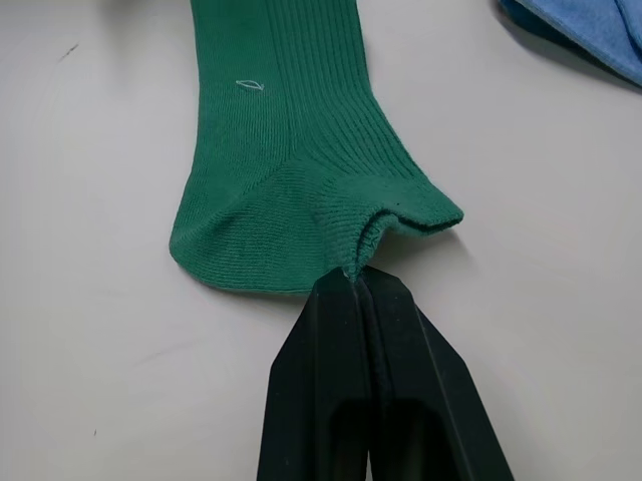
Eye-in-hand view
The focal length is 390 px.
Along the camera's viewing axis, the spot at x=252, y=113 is 15.8 centimetres out.
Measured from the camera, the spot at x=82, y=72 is 19.3 centimetres away.
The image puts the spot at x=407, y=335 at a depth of 6.5 centimetres.
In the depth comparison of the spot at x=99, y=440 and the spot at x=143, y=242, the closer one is the spot at x=99, y=440.
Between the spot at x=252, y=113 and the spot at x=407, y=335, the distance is 12.2 centimetres.
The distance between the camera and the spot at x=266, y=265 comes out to 11.8 centimetres.
